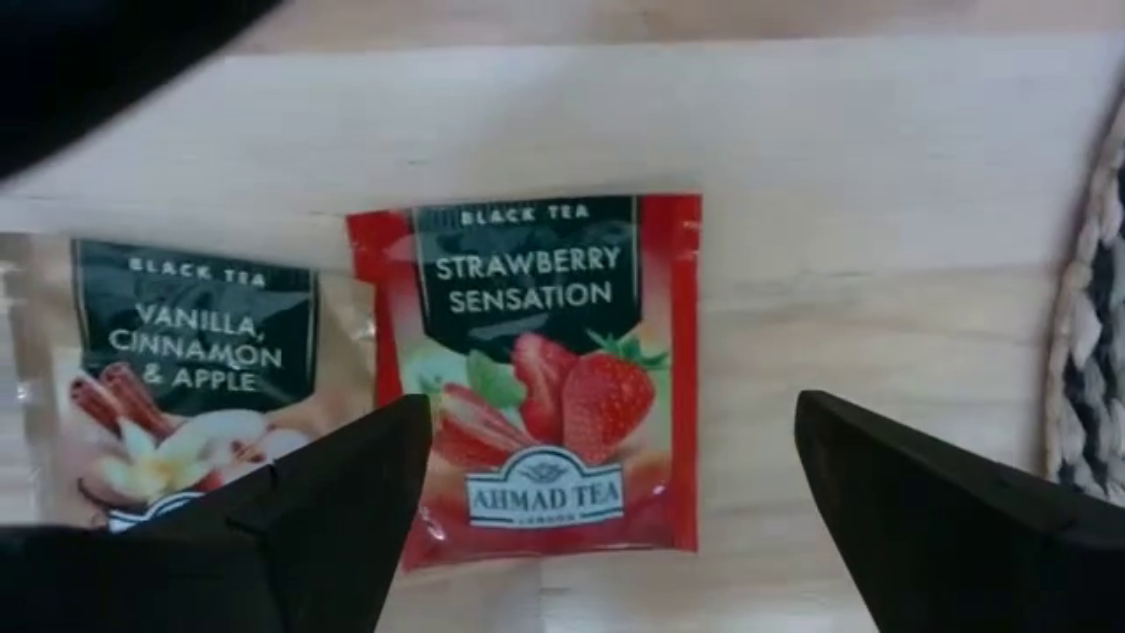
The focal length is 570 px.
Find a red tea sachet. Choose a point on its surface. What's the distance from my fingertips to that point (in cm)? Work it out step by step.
Where the fingertips would meet: at (618, 420), depth ~ 11.0 cm
Red tea sachet: at (537, 292), depth ~ 11.0 cm
Forward = object depth - fingertip depth = 11.0 - 11.0 = 0.0 cm
Right of the fingertips ~ -1.6 cm
Down from the fingertips ~ -2.5 cm
Total distance = sqrt(forward**2 + right**2 + down**2) = sqrt(0.0**2 + (-1.6)**2 + (-2.5)**2) = 3.0 cm
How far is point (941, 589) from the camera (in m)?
0.07
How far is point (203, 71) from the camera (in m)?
0.10
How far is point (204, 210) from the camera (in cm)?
10.2
